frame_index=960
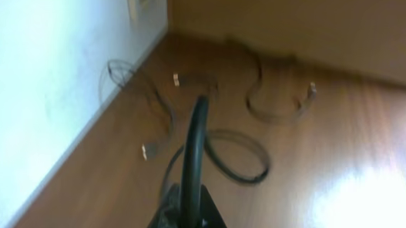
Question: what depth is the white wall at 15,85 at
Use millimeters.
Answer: ~378 mm.

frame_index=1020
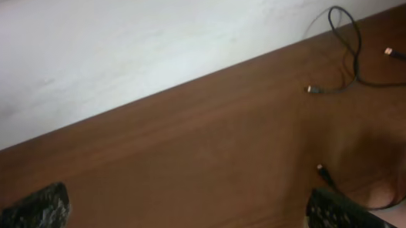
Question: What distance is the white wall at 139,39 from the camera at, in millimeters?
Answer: ~538 mm.

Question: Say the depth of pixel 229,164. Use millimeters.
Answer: ~586 mm.

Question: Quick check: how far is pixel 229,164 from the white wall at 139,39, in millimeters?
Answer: ~347 mm.

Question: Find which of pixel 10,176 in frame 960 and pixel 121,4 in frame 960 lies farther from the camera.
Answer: Pixel 121,4 in frame 960.

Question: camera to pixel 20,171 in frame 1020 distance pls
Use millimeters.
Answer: ~630 mm.

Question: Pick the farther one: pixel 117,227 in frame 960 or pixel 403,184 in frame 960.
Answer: Pixel 403,184 in frame 960.

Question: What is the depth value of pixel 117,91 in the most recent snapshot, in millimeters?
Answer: ~646 mm.

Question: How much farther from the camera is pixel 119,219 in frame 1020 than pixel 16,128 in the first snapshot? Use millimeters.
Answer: 145 mm.

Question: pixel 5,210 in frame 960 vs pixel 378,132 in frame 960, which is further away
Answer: Pixel 378,132 in frame 960.

